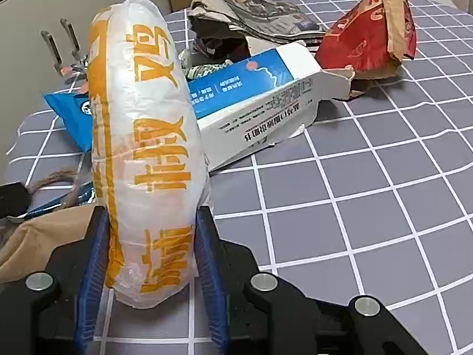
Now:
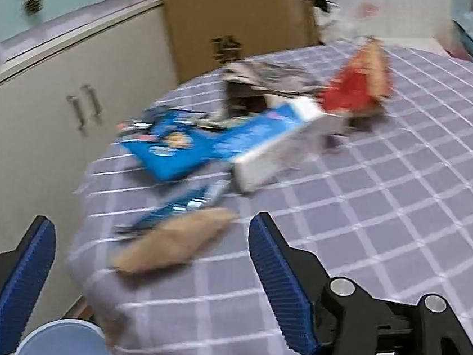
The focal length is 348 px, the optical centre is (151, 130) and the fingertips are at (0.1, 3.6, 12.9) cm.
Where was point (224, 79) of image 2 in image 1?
[190, 14]
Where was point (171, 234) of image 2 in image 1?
[44, 229]
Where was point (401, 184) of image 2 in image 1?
[417, 184]
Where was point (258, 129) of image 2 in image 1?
[230, 83]
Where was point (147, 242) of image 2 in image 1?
[15, 238]
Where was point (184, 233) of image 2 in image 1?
[65, 229]
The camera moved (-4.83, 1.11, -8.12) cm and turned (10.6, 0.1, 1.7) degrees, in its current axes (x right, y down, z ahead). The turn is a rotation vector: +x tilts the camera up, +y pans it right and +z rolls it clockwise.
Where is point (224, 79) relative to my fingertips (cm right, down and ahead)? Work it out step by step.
Same point in image 1: (190, 14)
Lens distortion: small
With the camera's turn undone = (190, 14) rotated by (-10.6, -0.1, -1.7) degrees = (185, 81)
Disparity in x = 185 − 224 = -39 px
Pixels from centre = 185 − 151 = 34 px
Depth = (focal length × move right − pixels from centre × move ahead) ÷ disparity = (348 × (-4.83) − 34 × (-8.12)) ÷ (-39) = (-1680.84 − (-276.08)) ÷ (-39) = -1404.76 ÷ (-39) = 36.0 cm
Right of the camera ≈ 7.7 cm
Down from the camera ≈ -5.4 cm
Offset = (right, down, depth) − fingertips = (7.7, -5.4, 36.0) − (0.1, 3.6, 12.9) = (7.6, -9.0, 23.1) cm
Between the fingers? no
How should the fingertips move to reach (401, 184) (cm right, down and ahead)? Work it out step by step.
Same point in image 1: (417, 184)
Lens distortion: noticeable, but triangulation still works here
With the camera's turn undone = (417, 184) rotated by (-10.6, -0.1, -1.7) degrees = (431, 244)
Disparity in y = 244 − 184 = 60 px
Pixels from centre = 244 − 130 = 114 px
Depth = (focal length × move down − pixels from centre × move ahead) ÷ disparity = (348 × 1.11 − 114 × (-8.12)) ÷ 60 = (386.28 − (-925.68)) ÷ 60 = 1311.96 ÷ 60 = 21.9 cm
Right of the camera ≈ 19.6 cm
Down from the camera ≈ 4.2 cm
Offset = (right, down, depth) − fingertips = (19.6, 4.2, 21.9) − (0.1, 3.6, 12.9) = (19.5, 0.6, 9.0) cm
Between the fingers? no
